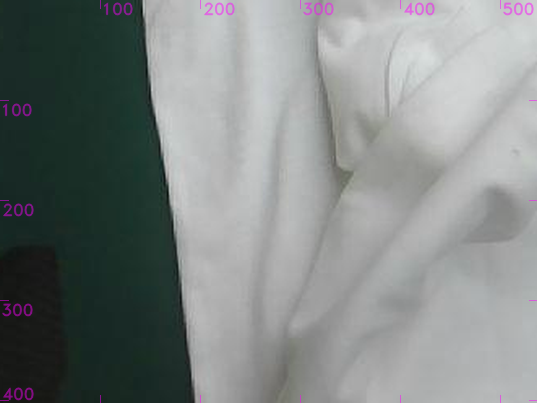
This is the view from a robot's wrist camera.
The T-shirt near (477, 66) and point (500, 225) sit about 8 cm from each other.
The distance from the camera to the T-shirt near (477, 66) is 31 cm.
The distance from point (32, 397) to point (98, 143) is 21 cm.
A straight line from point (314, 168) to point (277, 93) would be 4 cm long.
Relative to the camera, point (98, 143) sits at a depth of 32 cm.
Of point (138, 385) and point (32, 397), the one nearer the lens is point (32, 397).
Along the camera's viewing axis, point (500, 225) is 26 cm out.
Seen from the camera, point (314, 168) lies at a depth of 31 cm.
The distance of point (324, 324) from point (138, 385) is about 8 cm.
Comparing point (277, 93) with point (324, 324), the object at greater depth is point (277, 93).
